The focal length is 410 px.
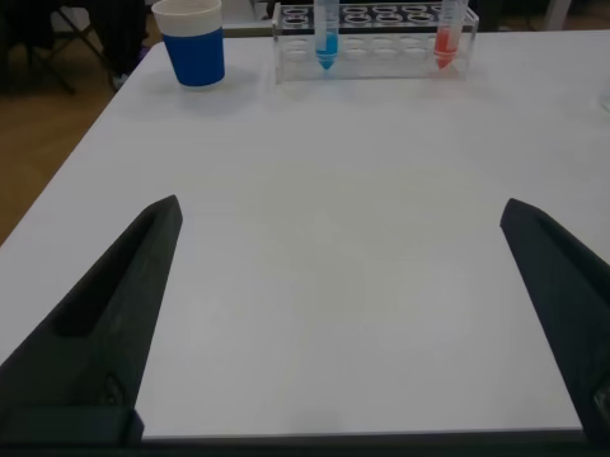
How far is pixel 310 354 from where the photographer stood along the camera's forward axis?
9.61 inches

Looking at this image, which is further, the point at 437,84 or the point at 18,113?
the point at 18,113

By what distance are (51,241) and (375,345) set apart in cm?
25.8

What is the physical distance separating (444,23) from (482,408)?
433mm

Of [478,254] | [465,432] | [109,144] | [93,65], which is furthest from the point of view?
[93,65]

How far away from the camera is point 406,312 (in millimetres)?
263

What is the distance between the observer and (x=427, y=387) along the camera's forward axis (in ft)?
0.74

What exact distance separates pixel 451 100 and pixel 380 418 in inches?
14.84

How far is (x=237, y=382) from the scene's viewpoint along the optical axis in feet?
0.76

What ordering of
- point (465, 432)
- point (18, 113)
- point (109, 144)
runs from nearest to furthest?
point (465, 432) < point (109, 144) < point (18, 113)

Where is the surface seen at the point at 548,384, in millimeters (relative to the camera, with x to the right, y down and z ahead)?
(136, 87, 226)

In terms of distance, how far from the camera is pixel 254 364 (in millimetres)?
240

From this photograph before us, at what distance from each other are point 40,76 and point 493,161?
2693 mm

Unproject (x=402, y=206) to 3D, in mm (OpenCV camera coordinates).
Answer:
(81, -18, 339)

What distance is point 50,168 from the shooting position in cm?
166.6

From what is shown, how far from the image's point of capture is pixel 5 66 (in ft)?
6.61

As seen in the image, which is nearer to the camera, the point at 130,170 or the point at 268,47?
the point at 130,170

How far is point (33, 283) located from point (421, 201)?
0.30 meters

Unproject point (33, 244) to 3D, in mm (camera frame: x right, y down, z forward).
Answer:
(-210, 12, 318)

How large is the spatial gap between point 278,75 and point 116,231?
0.29m

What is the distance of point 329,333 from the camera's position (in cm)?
25.4

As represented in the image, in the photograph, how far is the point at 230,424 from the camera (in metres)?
0.22

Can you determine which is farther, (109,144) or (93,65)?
(93,65)
